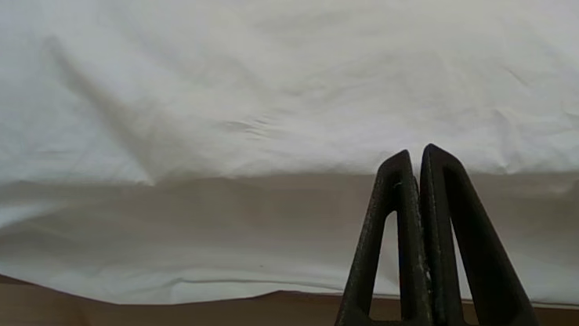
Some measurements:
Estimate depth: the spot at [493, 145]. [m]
I'd say 0.369 m.
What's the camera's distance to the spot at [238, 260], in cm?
Roughly 55.9 cm from the viewpoint.
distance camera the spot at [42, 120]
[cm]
Estimated at 42.7 cm.
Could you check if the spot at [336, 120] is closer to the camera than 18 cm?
no
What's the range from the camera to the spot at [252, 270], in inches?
I'd say 22.1 in.
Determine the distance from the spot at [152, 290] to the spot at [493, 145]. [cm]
approx 39.5 cm
